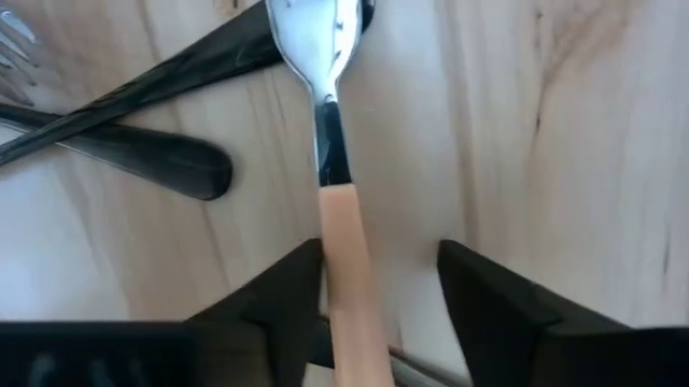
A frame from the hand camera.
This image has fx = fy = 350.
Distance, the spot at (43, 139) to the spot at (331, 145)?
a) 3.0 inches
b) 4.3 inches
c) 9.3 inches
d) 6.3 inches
a
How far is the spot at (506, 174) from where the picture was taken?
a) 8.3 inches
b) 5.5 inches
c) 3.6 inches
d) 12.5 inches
c
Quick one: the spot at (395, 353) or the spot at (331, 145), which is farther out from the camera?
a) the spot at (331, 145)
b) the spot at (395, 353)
b
